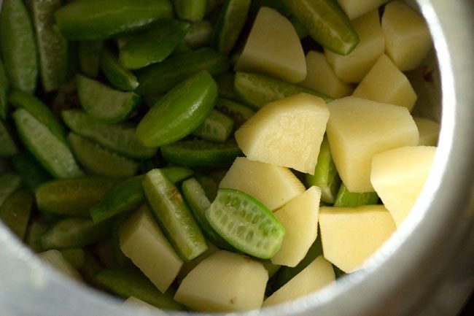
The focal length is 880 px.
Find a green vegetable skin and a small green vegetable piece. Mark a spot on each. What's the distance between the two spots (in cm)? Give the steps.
Green vegetable skin: pixel (179, 111), depth ≈ 38.8 cm
Small green vegetable piece: pixel (267, 89), depth ≈ 40.3 cm
Gap in the image plane ≈ 4.1 cm
Depth gap = 40.3 − 38.8 = 1.5 cm
Distance = √(gap in the image plane² + depth gap²) = √(4.1² + 1.5²) = 4.4 cm
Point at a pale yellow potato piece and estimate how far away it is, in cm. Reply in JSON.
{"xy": [365, 136], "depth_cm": 37.5}
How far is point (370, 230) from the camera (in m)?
0.368
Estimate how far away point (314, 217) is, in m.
0.376
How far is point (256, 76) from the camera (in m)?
0.405
